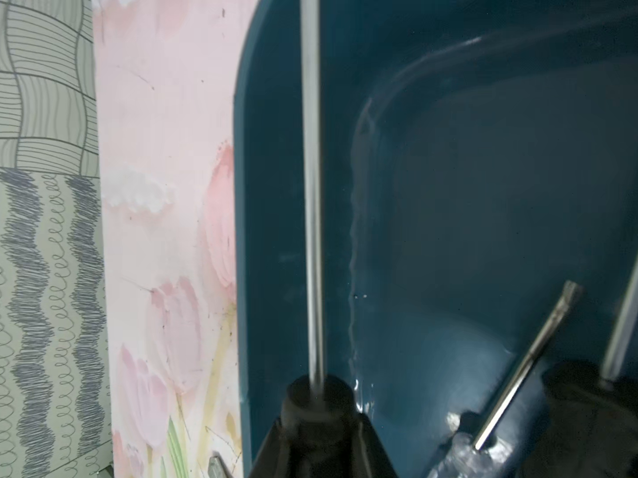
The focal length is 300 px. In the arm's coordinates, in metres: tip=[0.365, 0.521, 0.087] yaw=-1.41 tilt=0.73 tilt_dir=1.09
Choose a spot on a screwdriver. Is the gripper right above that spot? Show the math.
Screwdriver: pixel (607, 414)
Where the gripper would land: (392, 368)
Error right in the image ≈ 0.071 m
Error up in the image ≈ 0.012 m, after correcting for the viewing angle (in raw pixels, the point is below the landing spot)
Image right, in the arm's axes = (cos(yaw), sin(yaw)) = (cos(-1.41), sin(-1.41)) = (0.160, -0.987)
Image up, in the arm's axes = (-sin(yaw), cos(yaw)) = (0.987, 0.160)
Move = error right × image right + error up × image up = 0.071 × (0.160, -0.987) + 0.012 × (0.987, 0.160) = (0.023, -0.068) m
Goal = tip + move = (0.365, 0.521) + (0.023, -0.068) = (0.388, 0.453) m
Length of the move = √(0.023² + (-0.068)²) = 0.072 m
Lined up (within 0.02 m)? 0.072 ≥ 0.02, so no
